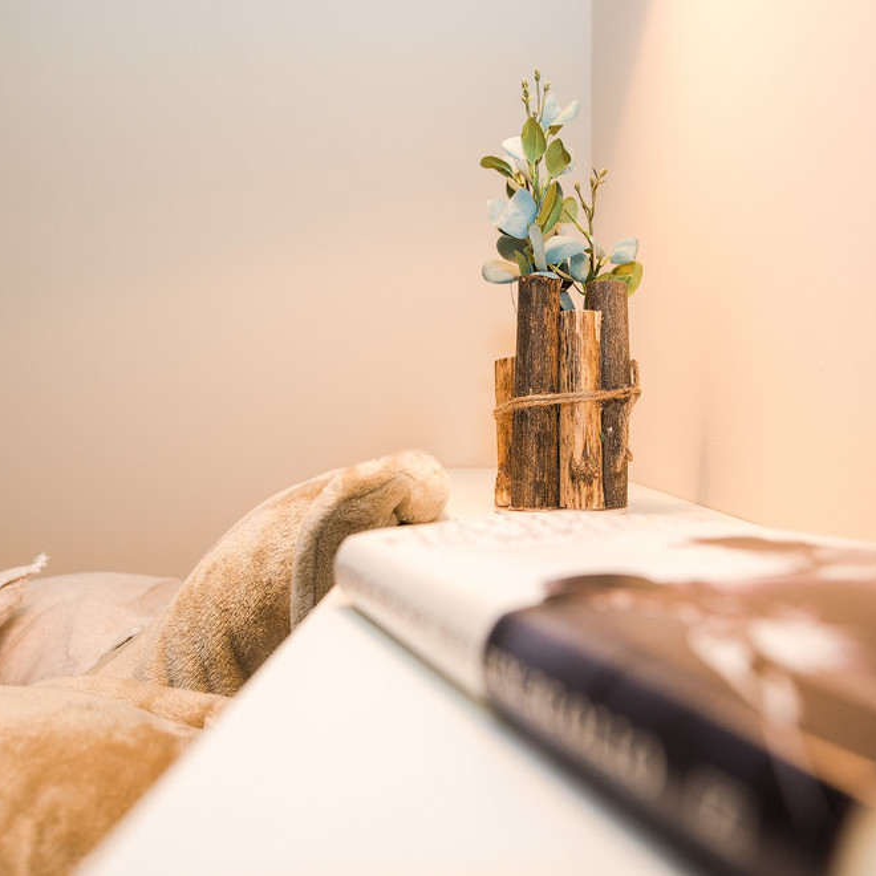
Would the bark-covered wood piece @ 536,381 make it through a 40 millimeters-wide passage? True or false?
True

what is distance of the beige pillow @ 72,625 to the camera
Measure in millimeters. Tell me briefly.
Maybe 572 millimeters.

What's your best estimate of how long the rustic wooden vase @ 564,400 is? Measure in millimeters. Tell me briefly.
around 125 millimeters

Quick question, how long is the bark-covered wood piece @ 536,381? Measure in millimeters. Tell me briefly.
Somewhere around 126 millimeters.

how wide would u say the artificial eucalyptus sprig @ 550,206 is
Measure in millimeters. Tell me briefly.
That'd be about 66 millimeters.

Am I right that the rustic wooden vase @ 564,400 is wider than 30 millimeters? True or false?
True

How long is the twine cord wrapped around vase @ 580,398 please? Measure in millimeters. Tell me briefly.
About 76 millimeters.

